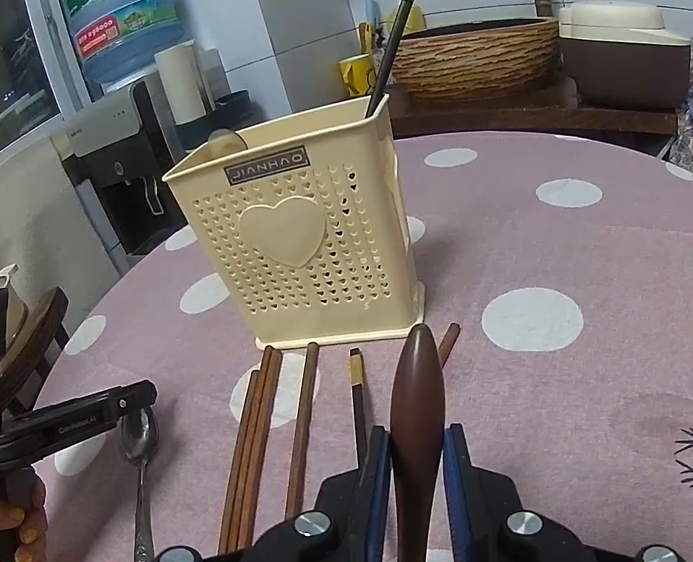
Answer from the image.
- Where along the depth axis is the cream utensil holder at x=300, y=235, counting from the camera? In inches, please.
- Relative to the camera, the cream utensil holder at x=300, y=235 sits at a depth of 10.7 in.
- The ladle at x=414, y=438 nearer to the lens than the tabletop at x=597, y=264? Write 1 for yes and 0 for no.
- 1
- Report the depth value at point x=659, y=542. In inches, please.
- Looking through the camera, point x=659, y=542 is about 5.5 in away.
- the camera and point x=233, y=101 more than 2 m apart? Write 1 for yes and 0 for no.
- 0
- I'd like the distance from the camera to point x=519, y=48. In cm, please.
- From the lens, point x=519, y=48 is about 68.9 cm away.
